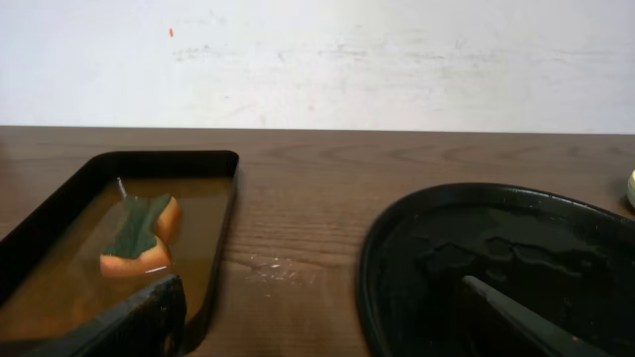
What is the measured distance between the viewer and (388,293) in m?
0.29

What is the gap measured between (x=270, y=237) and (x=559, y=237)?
329 millimetres

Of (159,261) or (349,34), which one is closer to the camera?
(159,261)

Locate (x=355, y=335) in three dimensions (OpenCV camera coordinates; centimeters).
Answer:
(2.8, 12.6, 26.0)

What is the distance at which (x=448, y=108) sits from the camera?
60.5cm

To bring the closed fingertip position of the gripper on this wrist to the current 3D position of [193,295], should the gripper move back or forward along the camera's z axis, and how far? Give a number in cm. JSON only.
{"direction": "forward", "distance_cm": 18.7}

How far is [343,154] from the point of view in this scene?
530mm

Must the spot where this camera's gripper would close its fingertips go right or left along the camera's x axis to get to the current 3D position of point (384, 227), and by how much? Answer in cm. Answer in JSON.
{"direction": "right", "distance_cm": 7.1}

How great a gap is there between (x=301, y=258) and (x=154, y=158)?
254mm

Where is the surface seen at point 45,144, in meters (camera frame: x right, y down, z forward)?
(-0.455, -0.058, 0.526)

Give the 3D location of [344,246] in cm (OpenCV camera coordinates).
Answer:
(2.6, 7.2, 34.7)

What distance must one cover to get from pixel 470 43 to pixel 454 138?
16.6 centimetres

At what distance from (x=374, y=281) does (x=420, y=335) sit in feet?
0.20

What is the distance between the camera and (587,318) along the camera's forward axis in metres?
0.28

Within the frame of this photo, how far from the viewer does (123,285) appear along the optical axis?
0.945 ft

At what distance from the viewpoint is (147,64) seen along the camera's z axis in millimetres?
526

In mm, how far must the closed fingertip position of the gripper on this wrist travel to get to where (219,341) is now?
197

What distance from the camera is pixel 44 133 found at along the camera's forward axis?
563 millimetres

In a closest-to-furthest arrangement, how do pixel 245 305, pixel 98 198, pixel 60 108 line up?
pixel 245 305 → pixel 98 198 → pixel 60 108

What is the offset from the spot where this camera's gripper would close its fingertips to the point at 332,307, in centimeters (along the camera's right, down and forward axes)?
(1.2, 7.8, 18.5)

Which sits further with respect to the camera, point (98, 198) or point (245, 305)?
point (98, 198)

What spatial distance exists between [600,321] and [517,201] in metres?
0.17

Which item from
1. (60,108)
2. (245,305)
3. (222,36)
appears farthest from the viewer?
(60,108)

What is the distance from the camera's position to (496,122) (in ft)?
2.06

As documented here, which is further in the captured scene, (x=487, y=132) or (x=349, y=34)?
(x=487, y=132)

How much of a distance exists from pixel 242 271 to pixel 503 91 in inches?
22.22

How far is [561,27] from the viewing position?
0.55 meters
